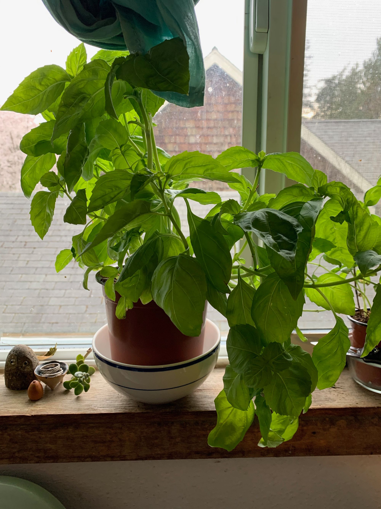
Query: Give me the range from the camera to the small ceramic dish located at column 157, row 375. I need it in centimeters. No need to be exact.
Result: ~64 cm
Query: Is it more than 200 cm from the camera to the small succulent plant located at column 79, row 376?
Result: Nope
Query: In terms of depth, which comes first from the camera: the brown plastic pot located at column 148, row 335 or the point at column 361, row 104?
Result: The brown plastic pot located at column 148, row 335
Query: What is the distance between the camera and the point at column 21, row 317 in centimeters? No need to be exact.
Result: ~91 cm
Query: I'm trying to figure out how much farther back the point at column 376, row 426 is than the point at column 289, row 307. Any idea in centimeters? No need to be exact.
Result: ~22 cm
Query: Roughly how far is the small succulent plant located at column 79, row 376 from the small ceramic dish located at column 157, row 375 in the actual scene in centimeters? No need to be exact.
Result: ~20 cm
